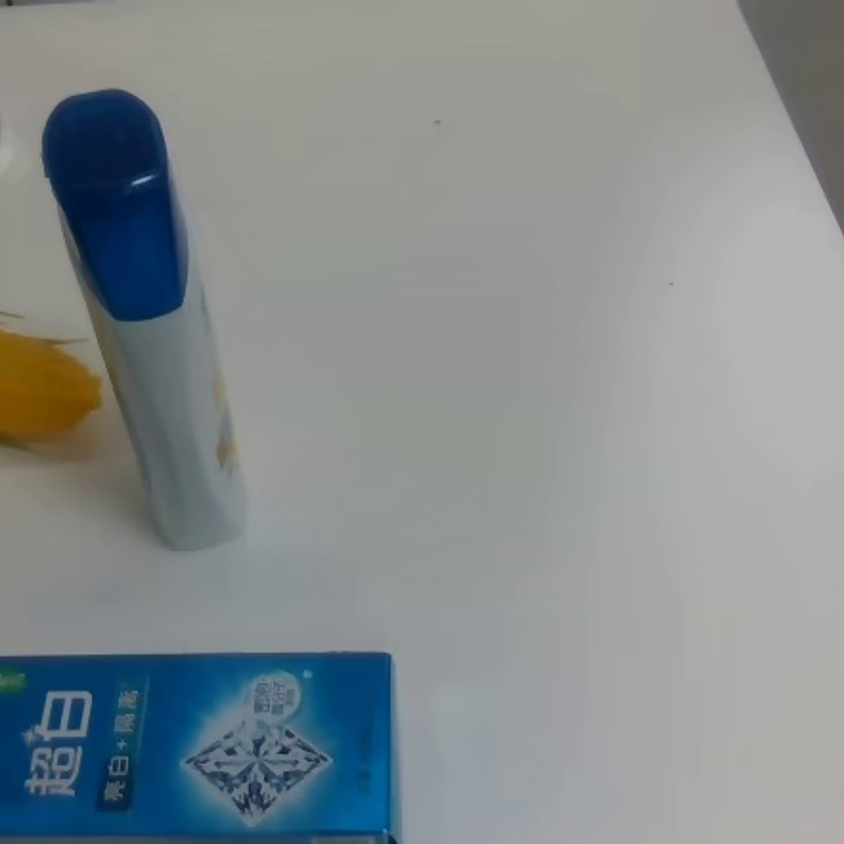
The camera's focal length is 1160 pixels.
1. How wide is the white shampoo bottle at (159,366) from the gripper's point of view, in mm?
Something like 32 millimeters.
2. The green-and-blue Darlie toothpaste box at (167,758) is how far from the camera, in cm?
That's 34.6 centimeters.
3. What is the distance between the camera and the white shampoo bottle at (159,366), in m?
The depth is 0.342 meters.
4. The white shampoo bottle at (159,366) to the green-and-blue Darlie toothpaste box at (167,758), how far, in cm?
Around 11.6 centimeters.
